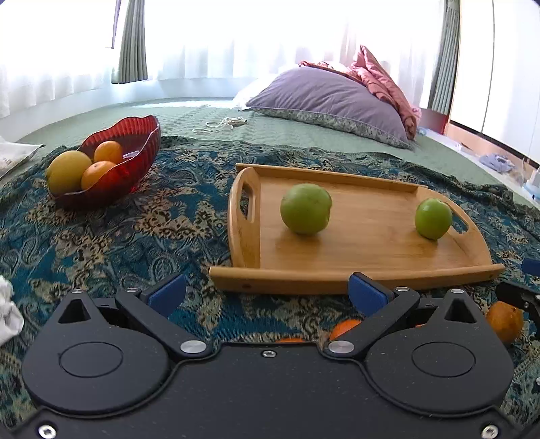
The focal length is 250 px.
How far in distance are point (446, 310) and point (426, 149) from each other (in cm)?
107.4

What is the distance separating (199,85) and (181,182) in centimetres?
141.3

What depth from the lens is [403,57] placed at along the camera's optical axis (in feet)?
4.342

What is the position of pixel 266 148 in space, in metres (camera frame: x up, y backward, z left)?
(0.152, -0.583, 0.005)

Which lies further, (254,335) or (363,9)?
(363,9)

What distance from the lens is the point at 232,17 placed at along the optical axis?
4.101 ft

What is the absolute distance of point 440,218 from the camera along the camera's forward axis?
28.2cm

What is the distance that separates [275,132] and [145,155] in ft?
1.642

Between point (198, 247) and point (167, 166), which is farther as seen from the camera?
point (167, 166)

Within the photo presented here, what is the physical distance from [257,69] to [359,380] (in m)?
1.695

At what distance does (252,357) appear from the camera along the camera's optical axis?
5.7 centimetres

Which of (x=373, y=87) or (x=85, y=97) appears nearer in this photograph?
(x=373, y=87)

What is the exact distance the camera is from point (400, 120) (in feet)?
2.907

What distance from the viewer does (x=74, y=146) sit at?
54.9cm

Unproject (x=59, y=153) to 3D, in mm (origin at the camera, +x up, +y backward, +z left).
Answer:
(151, -462, 531)

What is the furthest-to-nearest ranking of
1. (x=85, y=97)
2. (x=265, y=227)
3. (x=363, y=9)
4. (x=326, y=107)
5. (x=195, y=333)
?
(x=363, y=9) → (x=85, y=97) → (x=326, y=107) → (x=265, y=227) → (x=195, y=333)

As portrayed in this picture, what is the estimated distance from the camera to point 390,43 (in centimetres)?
128.6

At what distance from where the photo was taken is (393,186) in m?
0.432

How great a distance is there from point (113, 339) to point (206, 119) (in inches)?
35.55

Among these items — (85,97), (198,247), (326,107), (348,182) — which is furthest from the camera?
(85,97)

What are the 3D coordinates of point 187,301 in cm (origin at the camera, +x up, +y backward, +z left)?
(-7.5, -19.6, 6.9)

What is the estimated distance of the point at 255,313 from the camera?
0.198 m

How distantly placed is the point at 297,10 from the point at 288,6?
0.062m
